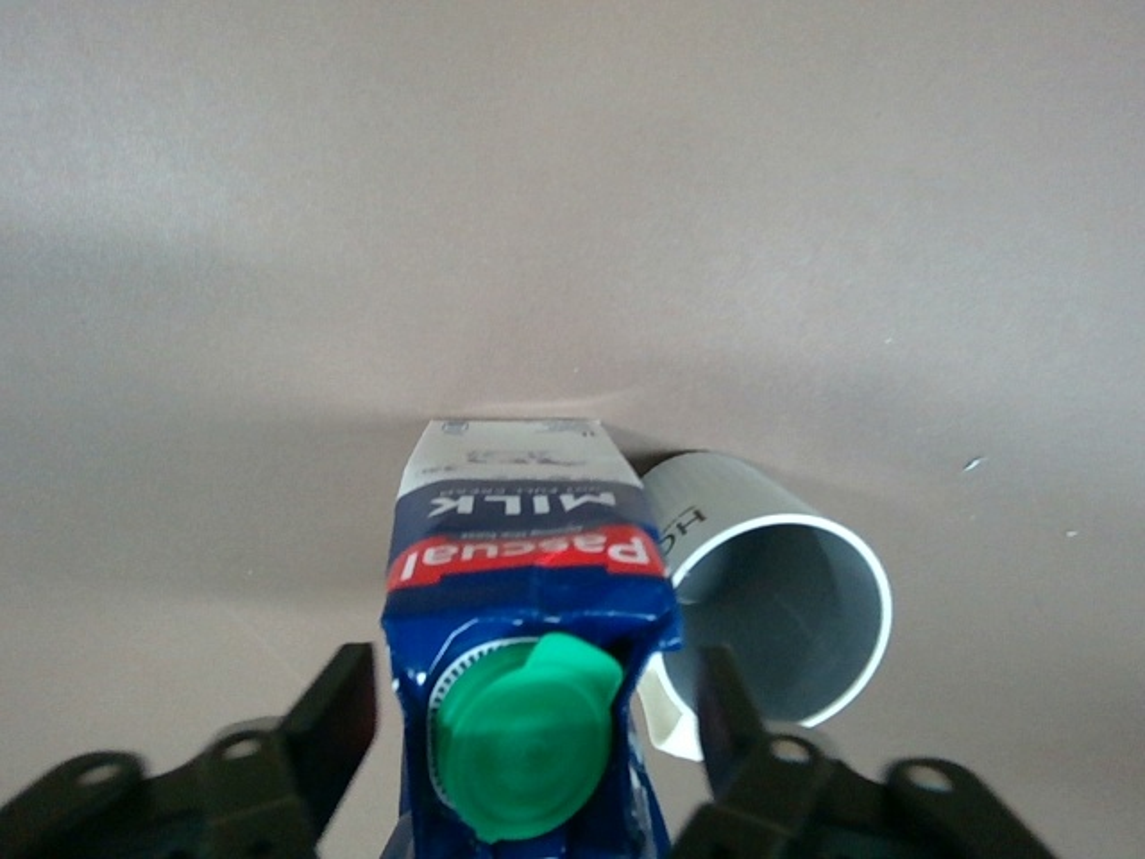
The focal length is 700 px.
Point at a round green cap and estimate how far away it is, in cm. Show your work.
Position in the image: (523, 725)
Edge pixels: (434, 721), (608, 752)
Span in the image = sqrt((608 - 434)^2 + (752 - 721)^2) = 177 px
Actual span ≈ 3.2 cm
Depth = focal length * actual span / span in the image = 700 * 3.2 / 177 = 12.7 cm
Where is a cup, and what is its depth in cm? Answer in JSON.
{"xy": [777, 582], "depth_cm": 29.5}
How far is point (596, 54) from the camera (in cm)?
27.1
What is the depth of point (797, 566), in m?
0.285
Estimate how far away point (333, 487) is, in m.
0.296
